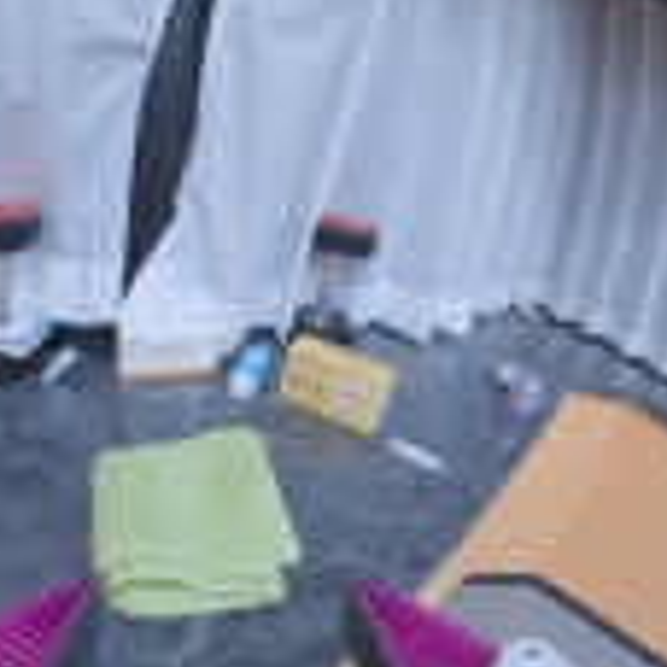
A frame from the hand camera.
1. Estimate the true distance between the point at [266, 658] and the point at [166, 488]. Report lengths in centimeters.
21.0 cm.
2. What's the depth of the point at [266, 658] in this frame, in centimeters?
39.8 cm.
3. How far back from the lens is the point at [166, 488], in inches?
19.9 in.
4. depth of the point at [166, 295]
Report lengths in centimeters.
83.0 cm.
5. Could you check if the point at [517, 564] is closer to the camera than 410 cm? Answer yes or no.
Yes.
